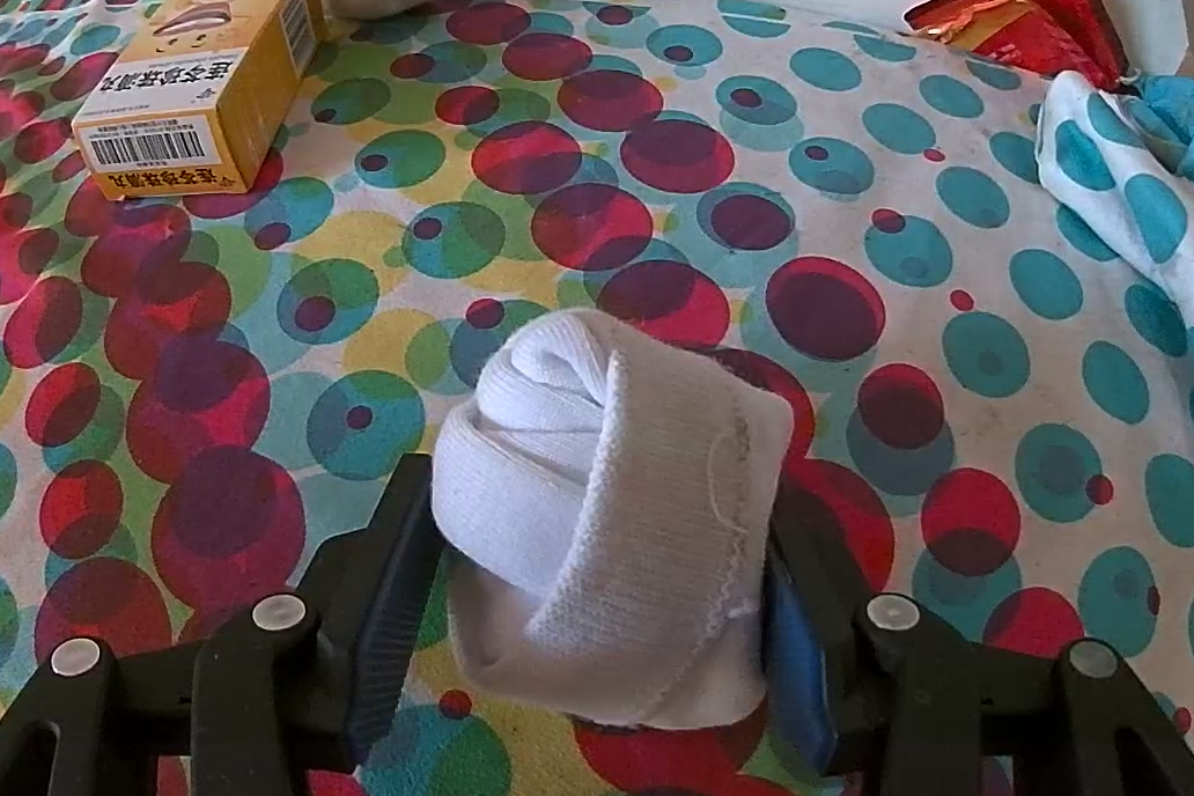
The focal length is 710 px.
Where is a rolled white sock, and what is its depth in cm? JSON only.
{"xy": [609, 496], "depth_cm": 8.2}
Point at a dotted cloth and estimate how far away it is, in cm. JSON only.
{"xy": [7, 439], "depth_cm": 12.8}
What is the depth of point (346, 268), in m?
0.161
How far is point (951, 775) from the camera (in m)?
0.049
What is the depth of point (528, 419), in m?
0.094
